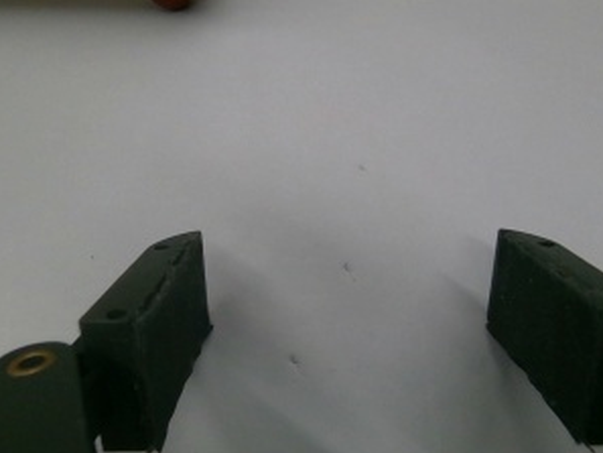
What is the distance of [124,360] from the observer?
0.065 m

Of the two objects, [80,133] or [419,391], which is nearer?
[419,391]

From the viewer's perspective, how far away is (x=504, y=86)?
0.162 m

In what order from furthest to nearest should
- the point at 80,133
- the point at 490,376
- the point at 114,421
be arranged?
the point at 80,133 → the point at 490,376 → the point at 114,421

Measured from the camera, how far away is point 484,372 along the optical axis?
11.3cm

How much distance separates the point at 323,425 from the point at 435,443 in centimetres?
2.8

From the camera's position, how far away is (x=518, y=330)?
0.088 metres

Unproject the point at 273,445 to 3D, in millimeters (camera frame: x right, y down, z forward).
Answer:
(-7, 55, 110)

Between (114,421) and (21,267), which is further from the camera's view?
(21,267)

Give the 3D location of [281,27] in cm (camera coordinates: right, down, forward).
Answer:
(-0.8, -8.0, 17.8)

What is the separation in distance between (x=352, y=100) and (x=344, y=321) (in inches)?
3.17

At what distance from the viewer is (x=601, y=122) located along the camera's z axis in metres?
0.153

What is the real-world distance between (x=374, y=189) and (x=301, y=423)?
7.2 centimetres

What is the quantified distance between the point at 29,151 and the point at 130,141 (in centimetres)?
3.5

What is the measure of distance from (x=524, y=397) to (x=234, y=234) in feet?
0.290

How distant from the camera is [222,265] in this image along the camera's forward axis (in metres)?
0.132

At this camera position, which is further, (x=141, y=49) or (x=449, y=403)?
(x=141, y=49)

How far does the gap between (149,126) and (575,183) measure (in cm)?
14.5

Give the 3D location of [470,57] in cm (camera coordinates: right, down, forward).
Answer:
(6.6, -6.6, 17.0)

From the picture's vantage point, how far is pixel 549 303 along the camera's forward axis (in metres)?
0.078

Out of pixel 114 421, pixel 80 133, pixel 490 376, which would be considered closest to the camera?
pixel 114 421

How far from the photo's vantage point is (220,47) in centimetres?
17.2

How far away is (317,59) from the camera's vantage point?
0.553 feet
